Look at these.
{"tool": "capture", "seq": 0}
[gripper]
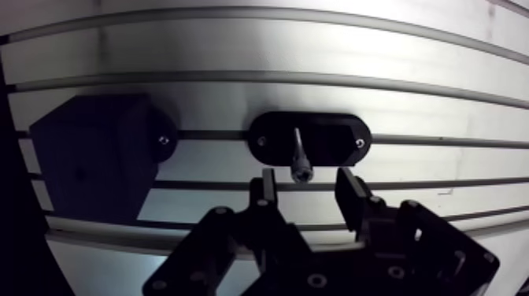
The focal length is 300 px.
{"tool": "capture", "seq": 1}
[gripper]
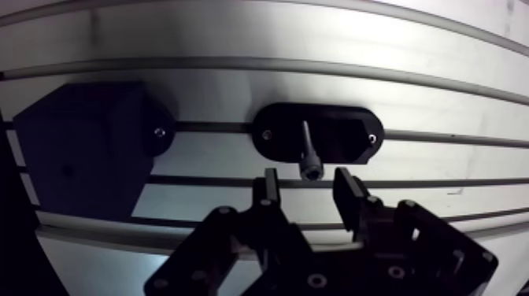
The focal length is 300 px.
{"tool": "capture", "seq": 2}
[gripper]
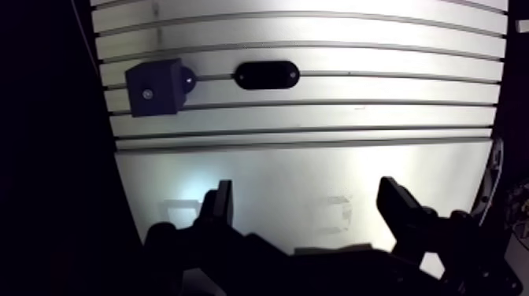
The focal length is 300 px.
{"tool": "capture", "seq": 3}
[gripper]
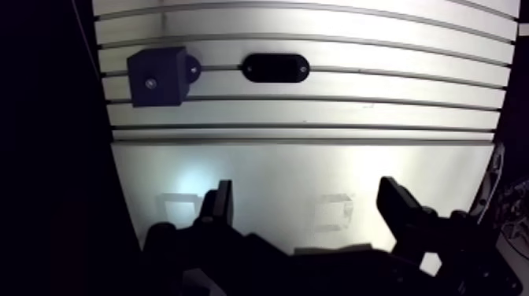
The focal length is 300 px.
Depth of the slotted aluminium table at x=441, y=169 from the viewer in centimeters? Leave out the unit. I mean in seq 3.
53.7

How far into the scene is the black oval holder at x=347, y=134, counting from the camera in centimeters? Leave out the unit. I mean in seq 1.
21.9

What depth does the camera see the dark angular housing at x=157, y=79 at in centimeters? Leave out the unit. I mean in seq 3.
39.9

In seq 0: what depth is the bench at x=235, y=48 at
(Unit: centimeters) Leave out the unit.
21.8

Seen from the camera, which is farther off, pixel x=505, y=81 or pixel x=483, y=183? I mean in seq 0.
pixel x=483, y=183

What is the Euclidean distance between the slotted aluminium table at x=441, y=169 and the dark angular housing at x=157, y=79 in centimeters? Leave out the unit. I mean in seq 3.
55.7

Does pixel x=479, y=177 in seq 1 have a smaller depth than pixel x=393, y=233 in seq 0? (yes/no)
no

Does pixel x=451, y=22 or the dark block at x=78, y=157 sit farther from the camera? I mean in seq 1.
pixel x=451, y=22

